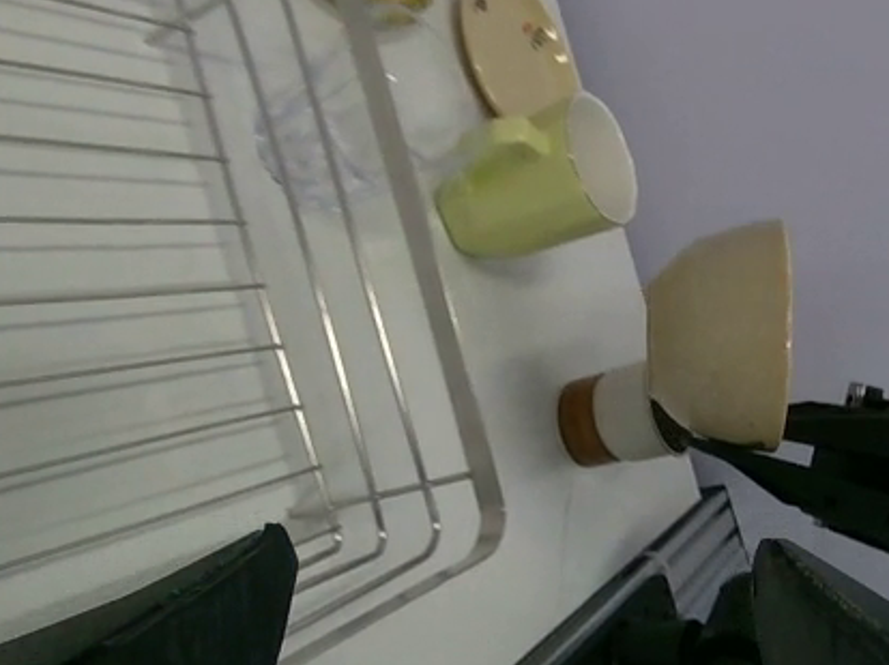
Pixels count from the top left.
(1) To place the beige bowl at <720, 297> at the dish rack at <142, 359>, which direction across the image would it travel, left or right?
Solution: left
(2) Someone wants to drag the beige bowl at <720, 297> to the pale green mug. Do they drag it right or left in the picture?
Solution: left
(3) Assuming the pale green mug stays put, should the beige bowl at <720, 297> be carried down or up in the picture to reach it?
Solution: up
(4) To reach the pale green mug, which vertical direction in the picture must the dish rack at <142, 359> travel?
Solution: up
